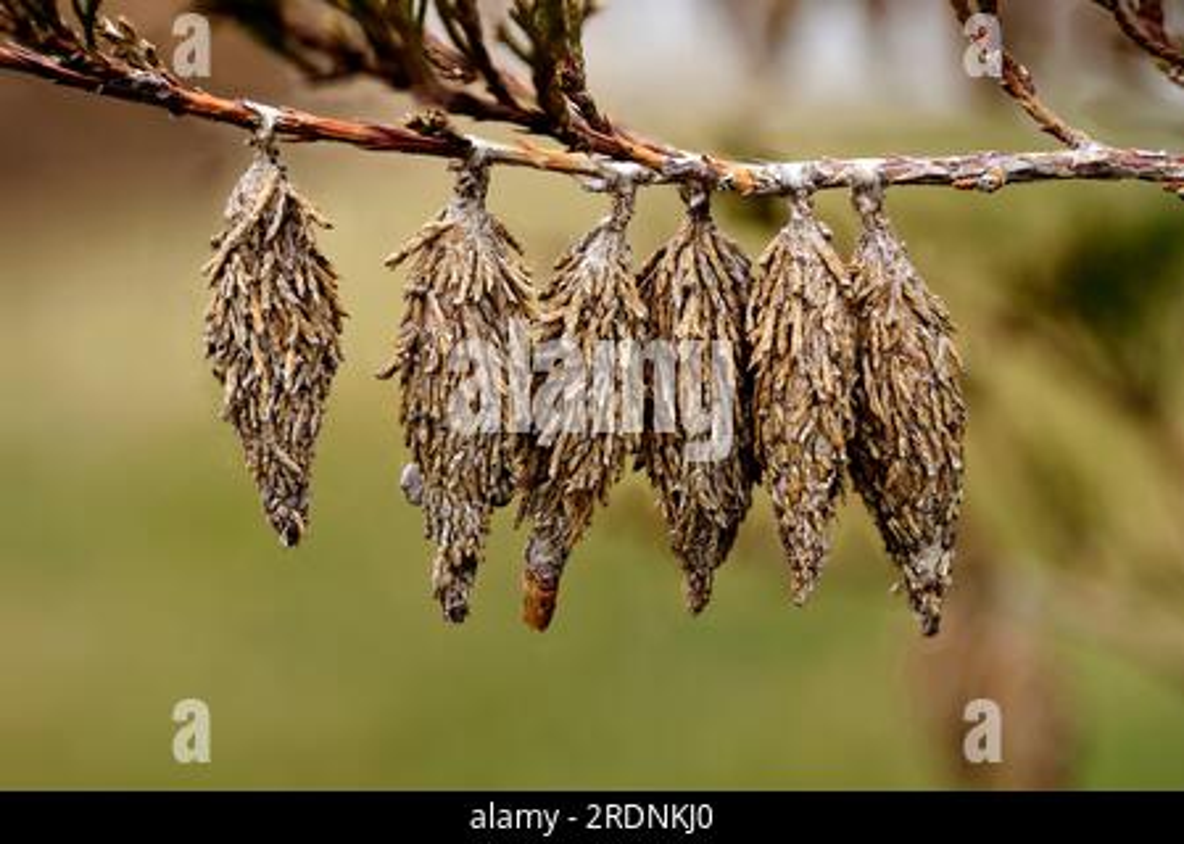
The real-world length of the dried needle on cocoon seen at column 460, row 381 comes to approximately 0.04 metres.
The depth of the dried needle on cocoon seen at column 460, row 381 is 0.26 metres.
